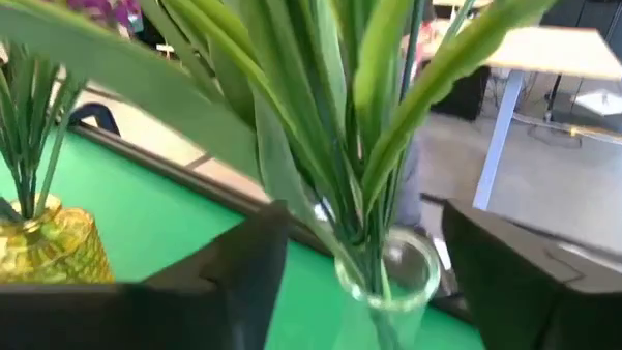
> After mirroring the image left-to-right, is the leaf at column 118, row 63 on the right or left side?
right
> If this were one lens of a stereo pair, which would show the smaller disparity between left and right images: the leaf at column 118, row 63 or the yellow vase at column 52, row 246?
the yellow vase
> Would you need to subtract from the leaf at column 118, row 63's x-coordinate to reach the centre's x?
no
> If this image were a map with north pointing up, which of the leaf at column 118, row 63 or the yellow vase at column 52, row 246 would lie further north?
the leaf
